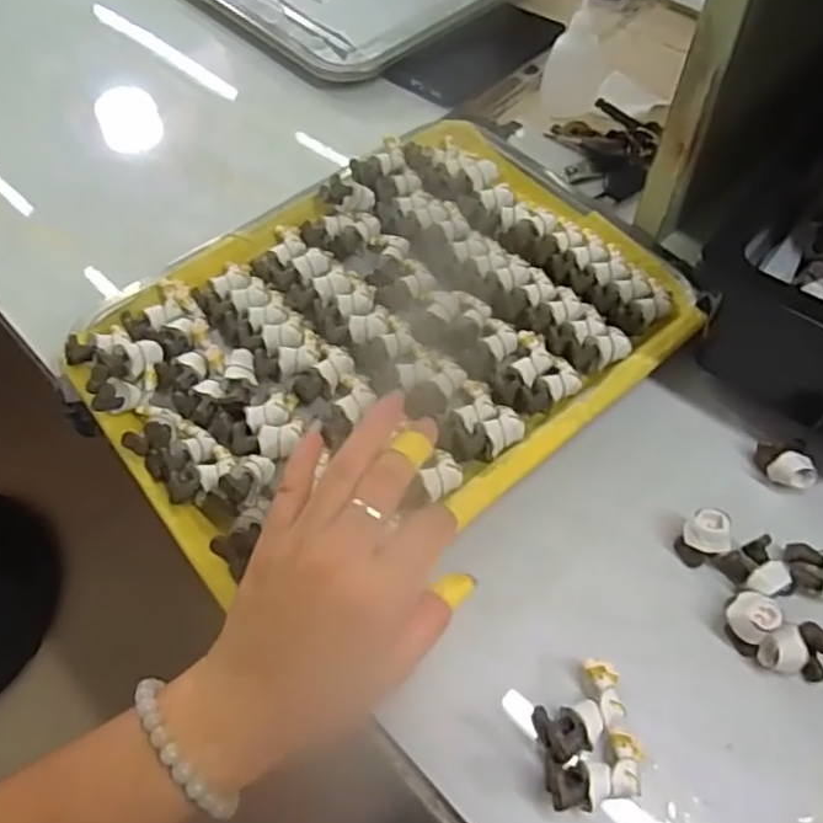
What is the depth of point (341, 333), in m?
0.43
